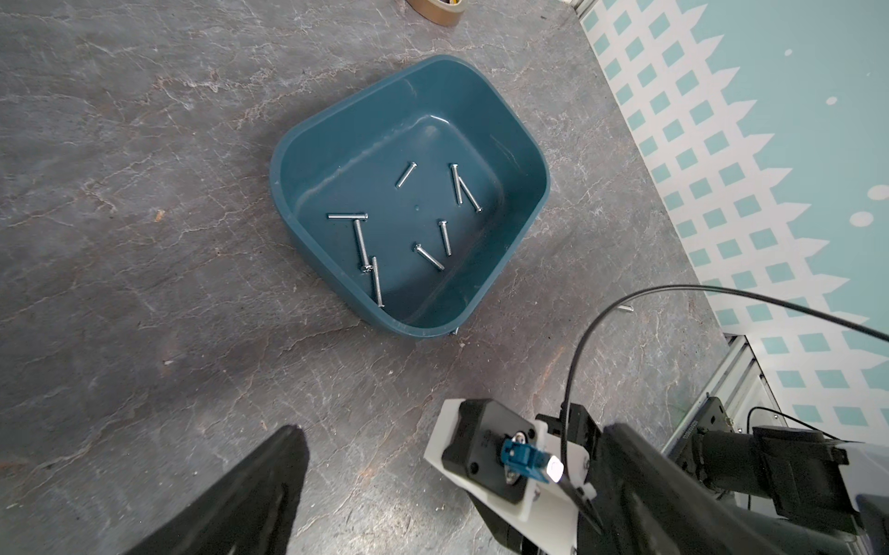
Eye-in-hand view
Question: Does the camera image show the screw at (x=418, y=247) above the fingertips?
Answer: yes

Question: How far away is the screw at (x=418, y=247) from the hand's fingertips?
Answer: roughly 203 millimeters

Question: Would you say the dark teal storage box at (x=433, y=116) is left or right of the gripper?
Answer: left

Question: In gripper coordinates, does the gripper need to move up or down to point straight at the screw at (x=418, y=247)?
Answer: down

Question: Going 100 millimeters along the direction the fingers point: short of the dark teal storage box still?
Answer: yes

